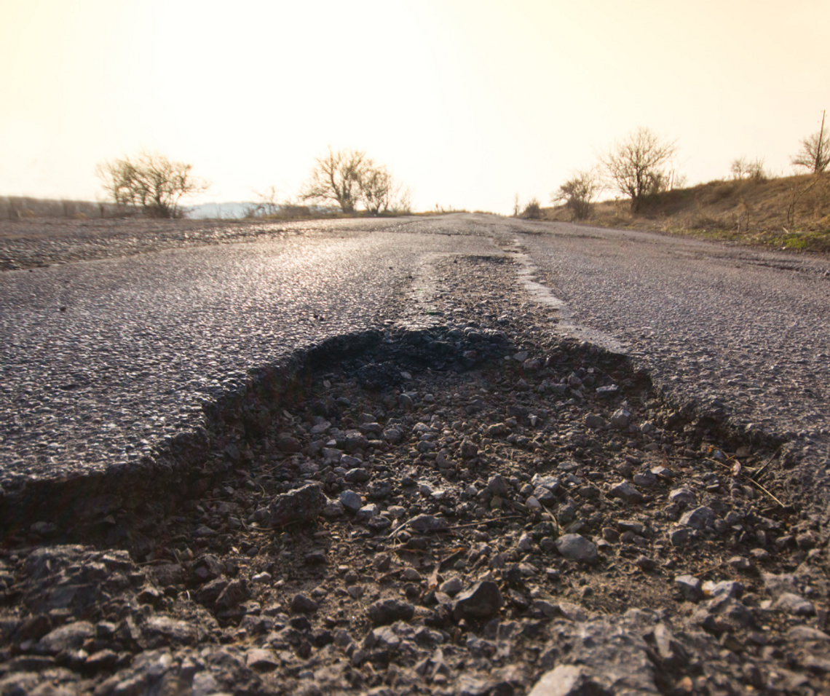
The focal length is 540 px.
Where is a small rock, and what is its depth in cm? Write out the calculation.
Pixel: (65, 638)
Endpoints: (36, 649), (95, 627)
Size in pixels = sqrt((95 - 36)**2 + (649 - 627)**2) = 63 px
Real size ~ 4.0 cm
Depth = focal length * real size / size in pixels = 540 * 4.0 / 63 = 34.3 cm
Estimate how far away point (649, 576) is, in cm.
43.2
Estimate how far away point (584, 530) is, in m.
0.488
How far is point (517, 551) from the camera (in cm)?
46.6
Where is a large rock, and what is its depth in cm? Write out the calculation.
Pixel: (298, 505)
Endpoints: (271, 516), (325, 494)
Size in pixels = sqrt((325 - 271)**2 + (516 - 494)**2) = 58 px
Real size ~ 5.5 cm
Depth = focal length * real size / size in pixels = 540 * 5.5 / 58 = 51.2 cm
